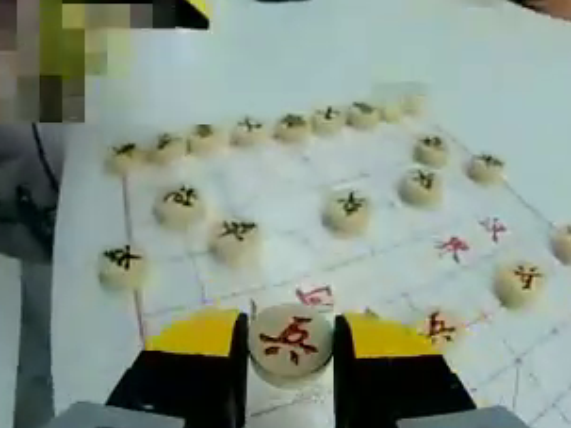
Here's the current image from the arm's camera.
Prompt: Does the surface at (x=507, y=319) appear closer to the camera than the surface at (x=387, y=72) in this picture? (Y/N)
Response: Y

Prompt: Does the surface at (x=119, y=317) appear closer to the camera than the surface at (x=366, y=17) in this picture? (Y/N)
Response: Y

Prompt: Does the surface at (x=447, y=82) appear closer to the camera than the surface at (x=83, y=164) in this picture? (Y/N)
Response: N

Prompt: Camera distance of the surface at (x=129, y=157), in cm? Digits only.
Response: 24.6

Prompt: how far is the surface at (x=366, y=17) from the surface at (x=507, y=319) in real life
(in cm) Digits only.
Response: 50.6

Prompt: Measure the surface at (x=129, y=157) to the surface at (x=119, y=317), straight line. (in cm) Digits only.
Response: 11.6

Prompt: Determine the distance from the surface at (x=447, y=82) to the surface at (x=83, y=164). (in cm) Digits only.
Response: 35.2

